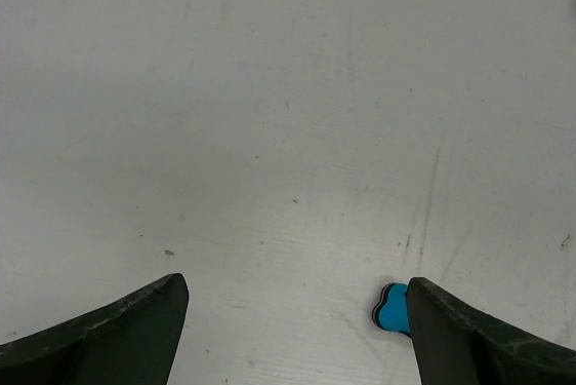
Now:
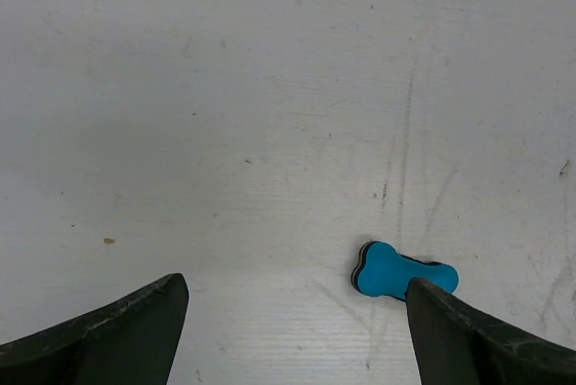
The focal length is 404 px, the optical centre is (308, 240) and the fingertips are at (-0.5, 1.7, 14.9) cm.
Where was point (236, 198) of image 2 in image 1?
[281, 231]
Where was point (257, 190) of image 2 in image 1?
[300, 226]
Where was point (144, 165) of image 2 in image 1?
[208, 193]
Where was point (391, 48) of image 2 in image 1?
[423, 124]
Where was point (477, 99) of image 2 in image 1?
[492, 173]
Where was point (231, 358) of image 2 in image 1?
[257, 372]
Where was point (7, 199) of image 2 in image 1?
[91, 207]
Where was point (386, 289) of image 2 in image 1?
[402, 326]
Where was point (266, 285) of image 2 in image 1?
[297, 310]
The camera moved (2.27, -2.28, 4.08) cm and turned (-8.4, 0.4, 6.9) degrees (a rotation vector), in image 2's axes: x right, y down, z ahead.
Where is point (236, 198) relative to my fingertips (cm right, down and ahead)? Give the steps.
Match in image 1: (281, 231)
Lens distortion: small
Without the rotation = (281, 231) rotated by (8.4, -0.4, -6.9) degrees = (273, 175)
Disparity in x = 273 − 236 = 37 px
Pixels from centre = 273 − 308 = -35 px
Depth = (focal length × move right − pixels from centre × move ahead) ÷ disparity = (404 × 2.27 − (-35) × 4.08) ÷ 37 = (917.08 − (-142.8)) ÷ 37 = 1059.88 ÷ 37 = 28.6 cm
Right of the camera = (x − centre x) × depth ÷ focal length = (236 − 308) × 28.6 ÷ 404 = -5.1 cm
Down from the camera = (y − centre y) × depth ÷ focal length = (198 − 240) × 28.6 ÷ 404 = -3.0 cm
Offset = (right, down, depth) − fingertips = (-5.1, -3.0, 28.6) − (-0.5, 1.7, 14.9) = (-4.6, -4.7, 13.7) cm
Between the fingers? no
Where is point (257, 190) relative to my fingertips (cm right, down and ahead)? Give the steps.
Match in image 1: (300, 226)
Lens distortion: small
Without the rotation = (300, 226) rotated by (8.4, -0.4, -6.9) degrees = (292, 167)
Disparity in x = 292 − 257 = 35 px
Pixels from centre = 292 − 308 = -16 px
Depth = (focal length × move right − pixels from centre × move ahead) ÷ disparity = (404 × 2.27 − (-16) × 4.08) ÷ 35 = (917.08 − (-65.28)) ÷ 35 = 982.36 ÷ 35 = 28.1 cm
Right of the camera = (x − centre x) × depth ÷ focal length = (257 − 308) × 28.1 ÷ 404 = -3.5 cm
Down from the camera = (y − centre y) × depth ÷ focal length = (190 − 240) × 28.1 ÷ 404 = -3.5 cm
Offset = (right, down, depth) − fingertips = (-3.5, -3.5, 28.1) − (-0.5, 1.7, 14.9) = (-3.0, -5.2, 13.2) cm
Between the fingers? no
